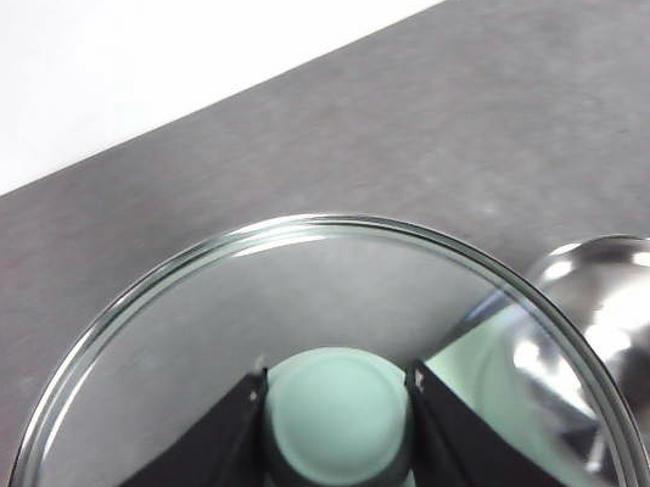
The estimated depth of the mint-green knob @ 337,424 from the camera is 10 cm.
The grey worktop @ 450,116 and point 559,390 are 48 cm apart.
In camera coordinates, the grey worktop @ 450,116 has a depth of 58 cm.
